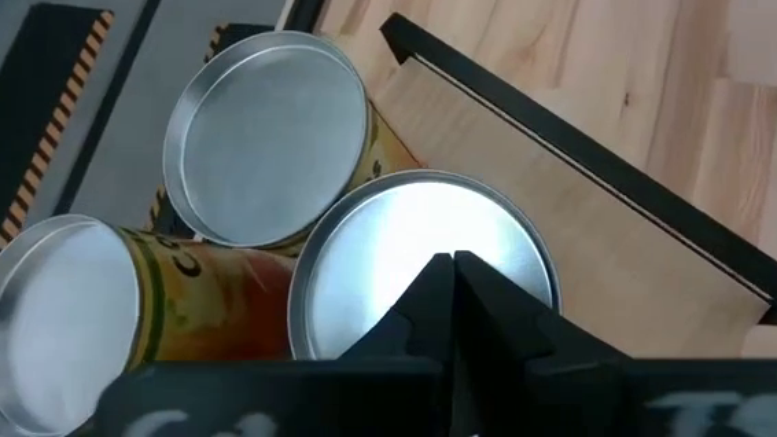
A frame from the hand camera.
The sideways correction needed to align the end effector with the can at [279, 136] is 4.9 centimetres to the left.
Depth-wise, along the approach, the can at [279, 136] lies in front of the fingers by 3.1 centimetres.
